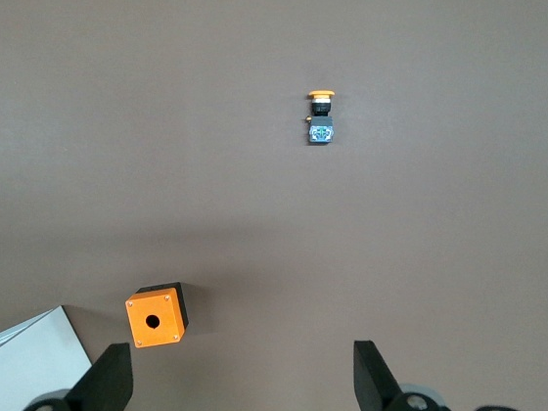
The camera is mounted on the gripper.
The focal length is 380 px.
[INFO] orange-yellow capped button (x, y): [320, 117]
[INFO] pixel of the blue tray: Blue tray not found
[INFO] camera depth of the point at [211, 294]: 24.9 inches
